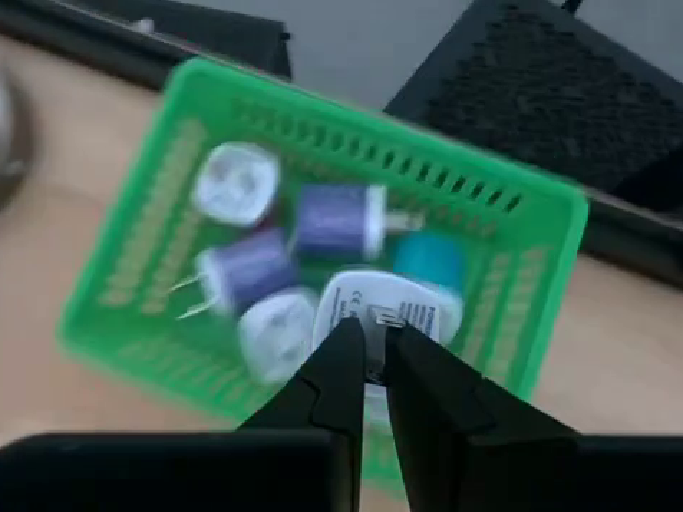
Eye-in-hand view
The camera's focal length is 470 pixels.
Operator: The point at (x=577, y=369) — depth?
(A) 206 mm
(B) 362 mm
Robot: (A)
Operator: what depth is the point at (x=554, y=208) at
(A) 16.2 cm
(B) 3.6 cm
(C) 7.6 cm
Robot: (A)
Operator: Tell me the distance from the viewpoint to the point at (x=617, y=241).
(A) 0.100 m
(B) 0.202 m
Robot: (B)
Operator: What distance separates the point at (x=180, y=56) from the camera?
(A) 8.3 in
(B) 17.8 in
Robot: (A)
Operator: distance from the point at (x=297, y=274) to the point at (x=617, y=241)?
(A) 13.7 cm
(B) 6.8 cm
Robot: (A)
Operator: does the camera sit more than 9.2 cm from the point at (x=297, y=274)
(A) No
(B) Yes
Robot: (B)
